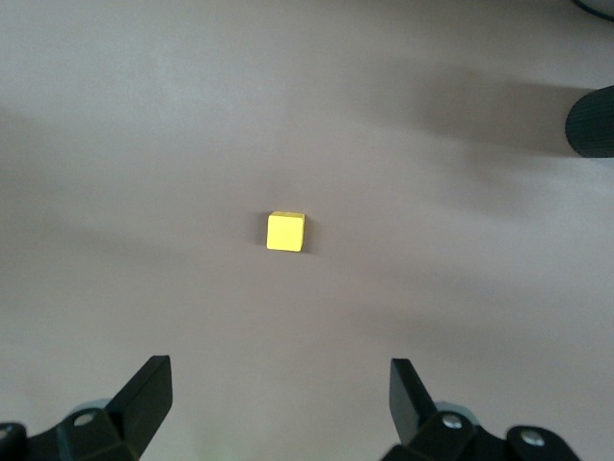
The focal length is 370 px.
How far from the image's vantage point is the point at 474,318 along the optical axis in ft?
1.966

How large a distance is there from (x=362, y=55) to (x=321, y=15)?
8.1 centimetres

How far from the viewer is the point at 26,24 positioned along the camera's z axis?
0.553 meters

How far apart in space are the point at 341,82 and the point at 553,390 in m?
0.608

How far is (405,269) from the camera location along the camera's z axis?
23.26 inches

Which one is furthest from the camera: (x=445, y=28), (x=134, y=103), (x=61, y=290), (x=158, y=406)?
(x=61, y=290)

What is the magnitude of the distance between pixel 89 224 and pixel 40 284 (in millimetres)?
145

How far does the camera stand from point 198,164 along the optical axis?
57.8 centimetres

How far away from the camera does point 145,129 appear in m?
0.573

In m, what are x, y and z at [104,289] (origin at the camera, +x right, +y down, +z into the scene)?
(-0.341, 0.100, 0.625)

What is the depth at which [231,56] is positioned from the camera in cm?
54.6

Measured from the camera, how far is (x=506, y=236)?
1.878 ft

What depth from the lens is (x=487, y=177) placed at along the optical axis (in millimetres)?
558

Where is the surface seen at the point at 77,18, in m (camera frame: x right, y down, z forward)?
(-0.338, -0.312, 0.548)

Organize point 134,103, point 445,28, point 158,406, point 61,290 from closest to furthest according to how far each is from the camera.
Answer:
point 158,406 → point 445,28 → point 134,103 → point 61,290

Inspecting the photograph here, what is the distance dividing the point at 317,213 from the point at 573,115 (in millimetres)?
388

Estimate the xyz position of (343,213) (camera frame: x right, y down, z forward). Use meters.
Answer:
(0.057, -0.026, 0.580)

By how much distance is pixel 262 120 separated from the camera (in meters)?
0.561

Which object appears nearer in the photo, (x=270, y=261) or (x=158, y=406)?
(x=158, y=406)

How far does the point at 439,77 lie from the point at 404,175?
0.146 meters

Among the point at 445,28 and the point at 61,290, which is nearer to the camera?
the point at 445,28

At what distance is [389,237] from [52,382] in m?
0.647

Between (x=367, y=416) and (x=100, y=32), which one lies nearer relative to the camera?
(x=100, y=32)
